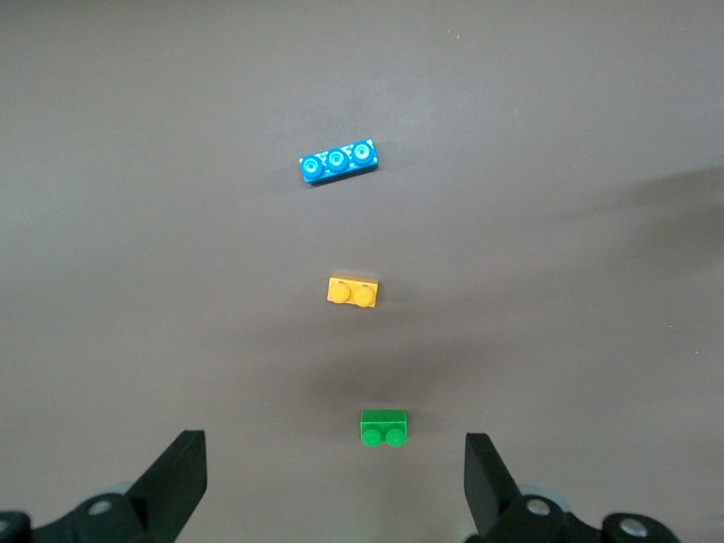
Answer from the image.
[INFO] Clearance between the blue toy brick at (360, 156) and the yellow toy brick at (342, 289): 11.9 cm
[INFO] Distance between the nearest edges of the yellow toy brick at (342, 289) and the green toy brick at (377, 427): 16.3 cm
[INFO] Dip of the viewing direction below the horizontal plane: 81 degrees
